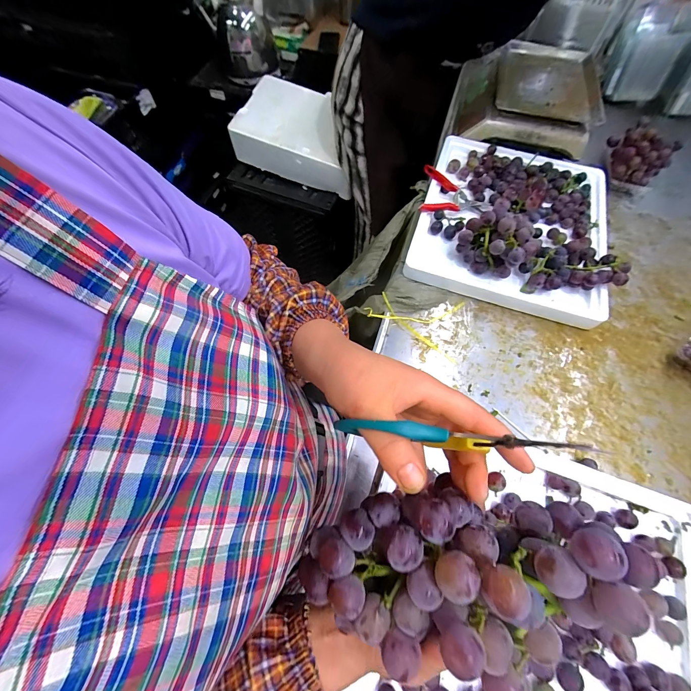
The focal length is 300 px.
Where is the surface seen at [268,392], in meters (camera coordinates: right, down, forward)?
(-0.059, 0.036, 0.233)

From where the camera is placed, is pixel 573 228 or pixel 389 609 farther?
pixel 573 228

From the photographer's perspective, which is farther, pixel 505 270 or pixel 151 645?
pixel 505 270

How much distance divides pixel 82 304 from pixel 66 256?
0.024m

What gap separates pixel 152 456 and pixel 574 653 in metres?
0.527

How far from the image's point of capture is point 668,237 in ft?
2.184

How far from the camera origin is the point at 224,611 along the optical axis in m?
0.186

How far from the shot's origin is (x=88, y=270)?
6.17 inches

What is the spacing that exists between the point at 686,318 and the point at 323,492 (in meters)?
0.751

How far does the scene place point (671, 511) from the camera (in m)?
0.430

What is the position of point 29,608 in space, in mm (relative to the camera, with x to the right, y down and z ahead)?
(-132, 109, 127)

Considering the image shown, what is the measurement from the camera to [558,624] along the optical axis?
38.3 centimetres

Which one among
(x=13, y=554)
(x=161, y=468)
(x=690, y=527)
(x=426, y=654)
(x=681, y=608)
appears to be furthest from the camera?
(x=690, y=527)

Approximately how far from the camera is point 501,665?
17.7 cm

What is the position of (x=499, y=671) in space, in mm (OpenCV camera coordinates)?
(89, 189, 177)

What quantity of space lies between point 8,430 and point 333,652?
27.9 centimetres

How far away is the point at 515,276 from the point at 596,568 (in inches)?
21.83

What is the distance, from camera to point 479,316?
601 millimetres

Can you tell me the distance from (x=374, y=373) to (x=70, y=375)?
6.58 inches

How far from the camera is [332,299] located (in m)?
0.303

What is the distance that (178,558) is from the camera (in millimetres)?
178

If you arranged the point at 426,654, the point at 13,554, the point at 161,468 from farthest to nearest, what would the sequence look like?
the point at 426,654, the point at 161,468, the point at 13,554

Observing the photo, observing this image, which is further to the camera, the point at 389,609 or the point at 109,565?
the point at 389,609
